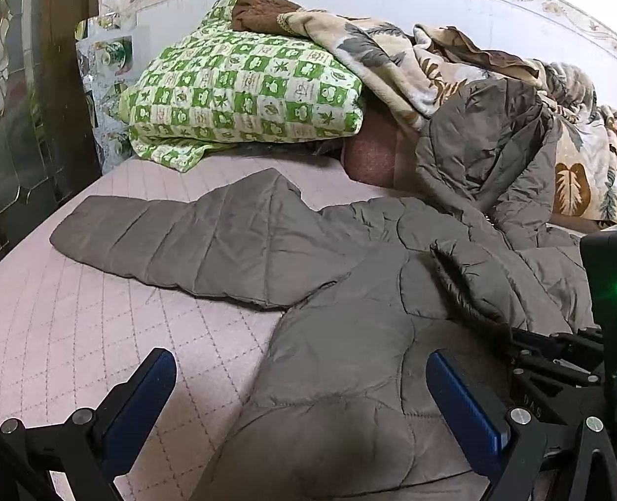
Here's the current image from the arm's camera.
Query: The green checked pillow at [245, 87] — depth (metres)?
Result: Approximately 0.455 metres.
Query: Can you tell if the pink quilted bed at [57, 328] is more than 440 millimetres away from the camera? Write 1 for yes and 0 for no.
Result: 0
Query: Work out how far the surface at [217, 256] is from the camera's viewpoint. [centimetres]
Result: It's about 29.0 centimetres away.
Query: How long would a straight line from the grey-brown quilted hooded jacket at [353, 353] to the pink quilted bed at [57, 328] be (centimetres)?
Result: Around 29.8 centimetres.
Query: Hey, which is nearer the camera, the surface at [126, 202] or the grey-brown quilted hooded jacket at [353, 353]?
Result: It's the grey-brown quilted hooded jacket at [353, 353].
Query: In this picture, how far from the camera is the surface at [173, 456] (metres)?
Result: Around 0.156 metres.
